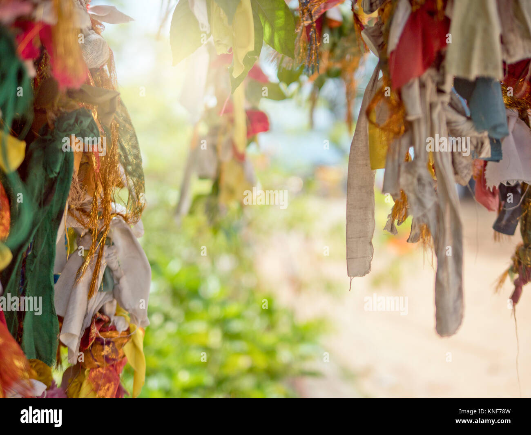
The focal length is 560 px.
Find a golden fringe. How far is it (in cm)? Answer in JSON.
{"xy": [101, 185], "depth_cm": 84.5}
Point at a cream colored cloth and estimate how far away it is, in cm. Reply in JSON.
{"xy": [436, 202], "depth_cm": 72.2}
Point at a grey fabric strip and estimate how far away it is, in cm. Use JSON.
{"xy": [361, 192], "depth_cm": 80.2}
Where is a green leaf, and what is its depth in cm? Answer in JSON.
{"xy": [250, 54], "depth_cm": 80.7}
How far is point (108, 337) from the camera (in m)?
0.874
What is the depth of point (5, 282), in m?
0.777
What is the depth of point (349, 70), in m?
1.214
